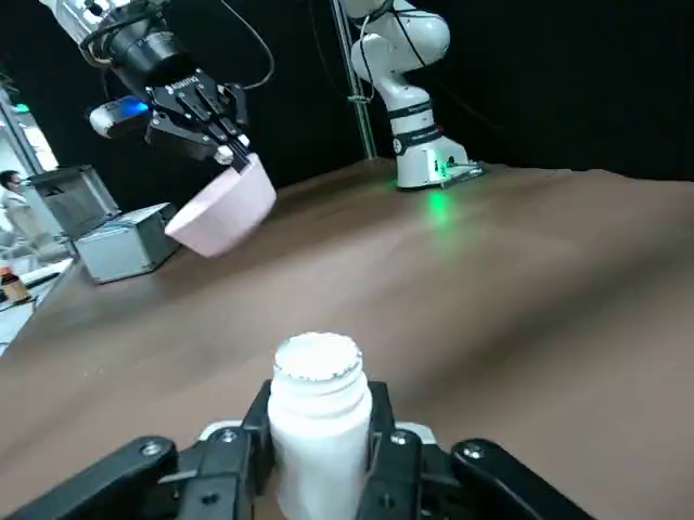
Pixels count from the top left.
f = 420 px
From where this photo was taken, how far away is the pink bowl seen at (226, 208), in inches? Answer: 14.3 in
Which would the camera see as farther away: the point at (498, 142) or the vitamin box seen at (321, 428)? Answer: the point at (498, 142)
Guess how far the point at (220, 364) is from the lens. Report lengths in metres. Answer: 0.538 m
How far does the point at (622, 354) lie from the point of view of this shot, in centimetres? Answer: 37.8 cm
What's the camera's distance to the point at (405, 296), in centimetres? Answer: 58.2 cm
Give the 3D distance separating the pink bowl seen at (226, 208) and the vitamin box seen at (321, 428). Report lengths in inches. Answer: 10.9 in
